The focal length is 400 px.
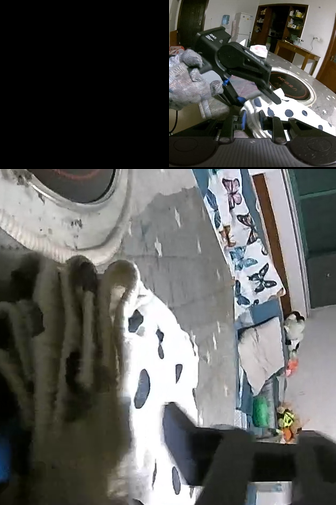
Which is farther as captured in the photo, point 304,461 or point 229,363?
point 229,363

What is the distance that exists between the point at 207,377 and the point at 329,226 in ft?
10.73

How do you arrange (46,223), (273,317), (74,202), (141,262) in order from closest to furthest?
(46,223) → (74,202) → (141,262) → (273,317)

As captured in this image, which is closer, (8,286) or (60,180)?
(8,286)

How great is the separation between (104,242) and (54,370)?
171mm

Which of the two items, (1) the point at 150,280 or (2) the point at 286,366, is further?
(2) the point at 286,366

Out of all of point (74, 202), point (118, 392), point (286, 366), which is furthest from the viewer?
point (286, 366)

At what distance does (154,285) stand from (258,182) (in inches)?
102.75

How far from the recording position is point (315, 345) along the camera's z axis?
3734 millimetres

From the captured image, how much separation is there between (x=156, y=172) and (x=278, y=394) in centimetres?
316.4

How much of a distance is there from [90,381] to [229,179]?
2223mm

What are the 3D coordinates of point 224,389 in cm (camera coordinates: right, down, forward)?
(8.9, 8.2, 61.7)

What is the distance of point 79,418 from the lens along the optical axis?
0.427ft

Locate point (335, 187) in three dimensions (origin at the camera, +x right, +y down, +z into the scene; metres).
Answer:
(1.459, -1.214, 2.995)

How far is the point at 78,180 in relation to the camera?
0.27m

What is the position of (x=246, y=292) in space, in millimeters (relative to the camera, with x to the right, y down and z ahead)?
(544, -294, 2688)

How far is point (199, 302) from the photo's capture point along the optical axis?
54.0 cm

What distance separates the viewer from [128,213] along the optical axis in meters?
0.34

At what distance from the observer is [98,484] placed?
0.408 feet

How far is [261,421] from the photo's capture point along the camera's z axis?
308.7 centimetres

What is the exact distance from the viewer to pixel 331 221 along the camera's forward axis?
3.25 metres

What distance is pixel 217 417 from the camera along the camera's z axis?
1.802ft

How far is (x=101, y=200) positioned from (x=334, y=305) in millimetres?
4076
